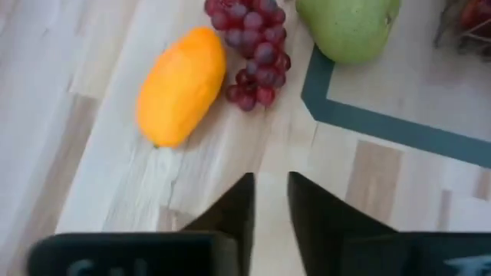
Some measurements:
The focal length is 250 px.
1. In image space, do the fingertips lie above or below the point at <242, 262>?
above
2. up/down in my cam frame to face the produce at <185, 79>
up
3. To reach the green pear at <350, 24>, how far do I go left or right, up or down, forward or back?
right by 75 mm, then up by 77 mm, then forward by 131 mm
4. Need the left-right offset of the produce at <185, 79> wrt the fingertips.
left by 63 mm
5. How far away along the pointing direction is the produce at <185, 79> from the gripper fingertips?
118 mm
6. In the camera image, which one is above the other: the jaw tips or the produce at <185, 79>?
the produce at <185, 79>
